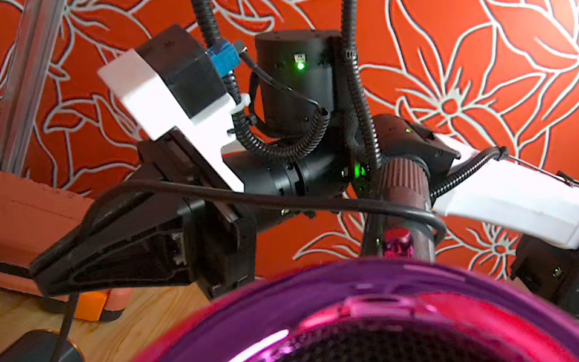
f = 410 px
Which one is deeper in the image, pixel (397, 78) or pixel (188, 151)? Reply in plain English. Pixel (397, 78) sits farther back.
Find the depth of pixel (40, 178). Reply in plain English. It's about 35.7 inches away.
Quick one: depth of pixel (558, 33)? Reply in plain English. I'd say 24.9 inches.
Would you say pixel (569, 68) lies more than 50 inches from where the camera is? No
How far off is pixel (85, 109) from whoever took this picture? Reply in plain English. That's 32.5 inches.
